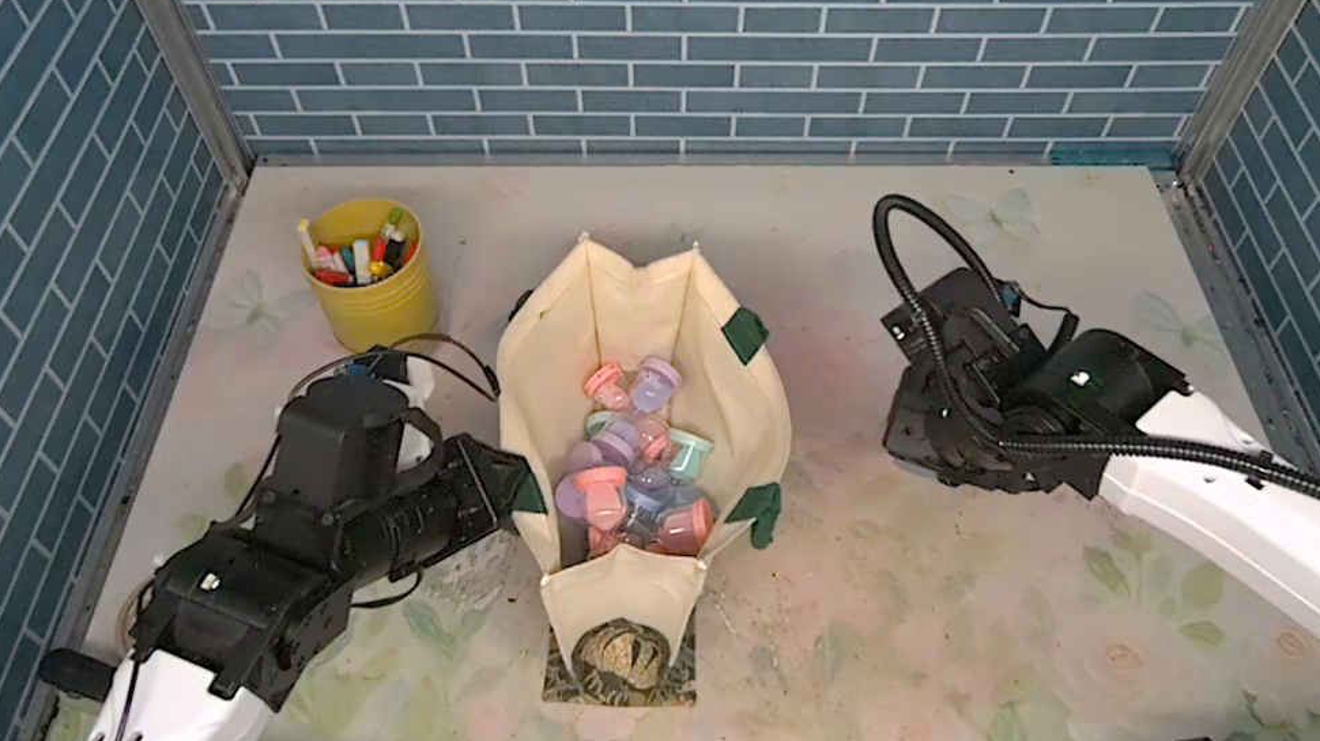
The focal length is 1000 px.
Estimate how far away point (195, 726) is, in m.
0.460
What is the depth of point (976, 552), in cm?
91.9
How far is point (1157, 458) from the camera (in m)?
0.506
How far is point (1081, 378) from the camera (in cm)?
54.7
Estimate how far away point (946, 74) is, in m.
1.167
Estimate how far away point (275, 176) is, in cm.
124.2
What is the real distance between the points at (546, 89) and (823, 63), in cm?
32.7
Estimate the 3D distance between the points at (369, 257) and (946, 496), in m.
0.595
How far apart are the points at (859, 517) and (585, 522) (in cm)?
27.7
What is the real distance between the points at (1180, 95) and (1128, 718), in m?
0.723
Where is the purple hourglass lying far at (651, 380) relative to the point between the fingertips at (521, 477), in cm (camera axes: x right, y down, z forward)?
9.1, -4.7, 20.3
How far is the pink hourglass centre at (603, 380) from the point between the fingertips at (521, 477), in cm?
23.3
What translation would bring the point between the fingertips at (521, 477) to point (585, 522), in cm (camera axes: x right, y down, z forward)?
4.1, 5.2, 6.8
